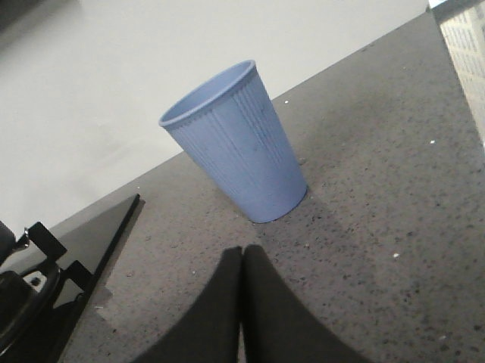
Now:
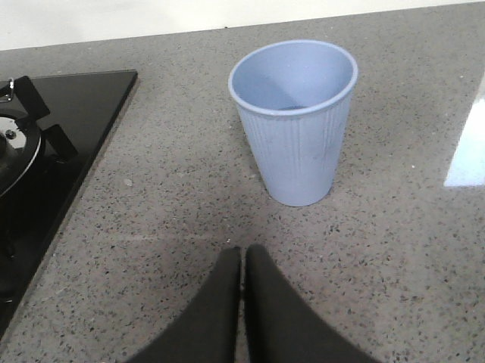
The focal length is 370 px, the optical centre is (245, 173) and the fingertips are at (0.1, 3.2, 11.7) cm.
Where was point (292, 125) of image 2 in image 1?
[210, 120]
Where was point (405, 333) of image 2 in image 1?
[408, 268]
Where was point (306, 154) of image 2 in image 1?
[243, 147]
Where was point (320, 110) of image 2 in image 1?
[225, 95]
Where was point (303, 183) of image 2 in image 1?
[263, 183]
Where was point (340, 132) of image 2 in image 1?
[268, 118]
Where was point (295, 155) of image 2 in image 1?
[234, 152]
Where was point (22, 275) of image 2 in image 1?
out of view
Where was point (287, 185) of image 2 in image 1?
[252, 193]
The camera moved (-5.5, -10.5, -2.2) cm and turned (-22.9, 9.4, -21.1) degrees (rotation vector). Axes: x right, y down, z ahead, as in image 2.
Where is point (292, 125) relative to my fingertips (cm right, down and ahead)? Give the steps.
In image 1: (210, 120)
Lens distortion: small
With the camera's turn undone = (210, 120) rotated by (22.9, -9.4, 21.1) degrees = (194, -75)
Shift in y = -75 - 125 = -200 px
Pixels from centre = -75 - 173 = -248 px
Depth = (focal length × move down - pixels from centre × move ahead) / shift = (370 × (-10.5) - (-248) × (-2.2)) / (-200) = (-3885 - 545.6) / (-200) = -4430.6 / (-200) = 22.2 cm
Right of the camera = (x - centre x) × depth / focal length = (292 - 245) × 22.2 / 370 = 2.8 cm
Down from the camera = (y - centre y) × depth / focal length = (125 - 173) × 22.2 / 370 = -2.9 cm
Offset = (right, down, depth) - fingertips = (2.8, -2.9, 22.2) - (0.1, 3.2, 11.7) = (2.7, -6.1, 10.5) cm
Between the fingers? no
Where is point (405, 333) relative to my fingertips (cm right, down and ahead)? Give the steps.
In image 1: (408, 268)
Lens distortion: small
With the camera's turn undone = (408, 268) rotated by (22.9, -9.4, 21.1) degrees = (320, 157)
Shift in y = 157 - 333 = -176 px
Pixels from centre = 157 - 173 = -16 px
Depth = (focal length × move down - pixels from centre × move ahead) / shift = (370 × (-10.5) - (-16) × (-2.2)) / (-176) = (-3885 - 35.2) / (-176) = -3920.2 / (-176) = 22.3 cm
Right of the camera ≈ 9.5 cm
Down from the camera ≈ 9.5 cm
Offset = (right, down, depth) - fingertips = (9.5, 9.5, 22.3) - (0.1, 3.2, 11.7) = (9.4, 6.3, 10.6) cm
Between the fingers? no
